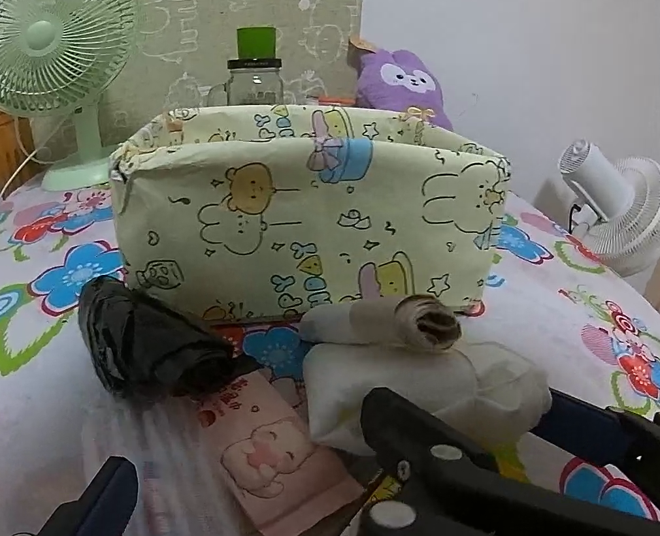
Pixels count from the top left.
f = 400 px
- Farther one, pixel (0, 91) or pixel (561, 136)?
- Pixel (561, 136).
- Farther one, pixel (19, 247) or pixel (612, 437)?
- Pixel (19, 247).
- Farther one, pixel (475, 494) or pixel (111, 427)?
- Pixel (111, 427).
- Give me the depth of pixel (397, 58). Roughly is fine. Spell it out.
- Six hundred five millimetres.
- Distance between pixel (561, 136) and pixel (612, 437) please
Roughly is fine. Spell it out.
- Eight hundred eighty-one millimetres.
